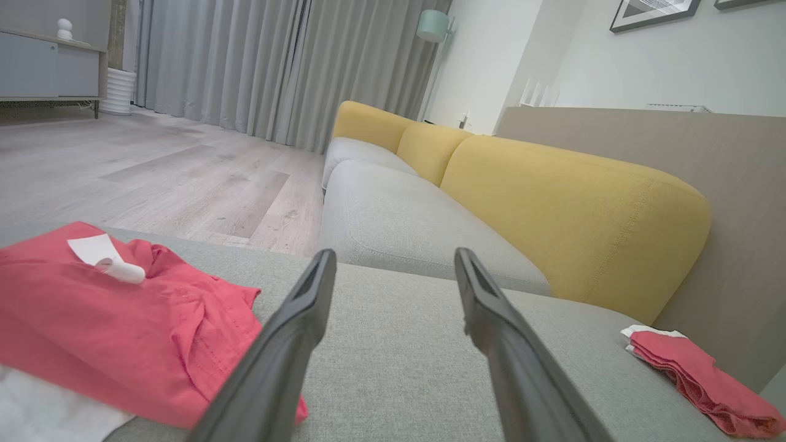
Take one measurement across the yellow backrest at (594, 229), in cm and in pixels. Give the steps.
Actual size ≈ 110.1 cm
Edges: (441, 183), (695, 260)
Size in the image = √((695 − 441)² + (260 − 183)²) = 265 px
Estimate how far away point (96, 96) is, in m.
2.03
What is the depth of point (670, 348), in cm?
40.1
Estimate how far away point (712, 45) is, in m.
1.04
